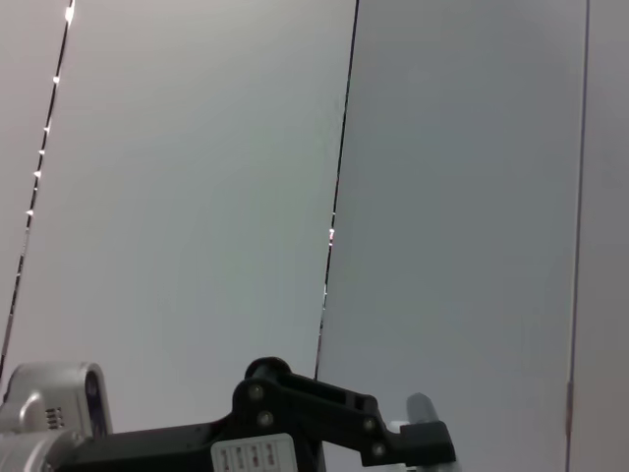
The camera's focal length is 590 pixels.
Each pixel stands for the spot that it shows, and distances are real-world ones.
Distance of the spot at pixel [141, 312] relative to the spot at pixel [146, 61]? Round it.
32 cm
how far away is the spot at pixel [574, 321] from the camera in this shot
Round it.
55 cm
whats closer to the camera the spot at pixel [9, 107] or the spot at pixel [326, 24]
the spot at pixel [9, 107]
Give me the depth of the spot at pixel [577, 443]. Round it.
52 cm
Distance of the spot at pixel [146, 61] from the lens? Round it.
78 cm
